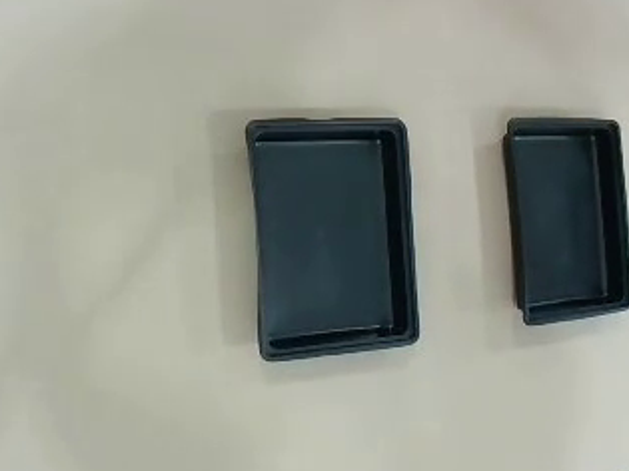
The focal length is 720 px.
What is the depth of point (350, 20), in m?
0.59
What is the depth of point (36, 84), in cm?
52.7
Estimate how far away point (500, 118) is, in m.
0.64
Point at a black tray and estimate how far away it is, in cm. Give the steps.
Pixel: (332, 178)
Edges: (325, 122), (339, 352)
Span in pixels = √((339 − 325)² + (352 − 122)²) = 230 px
Real span ≈ 18.7 cm
Depth = focal length × real span / span in pixels = 720 × 18.7 / 230 = 58.5 cm
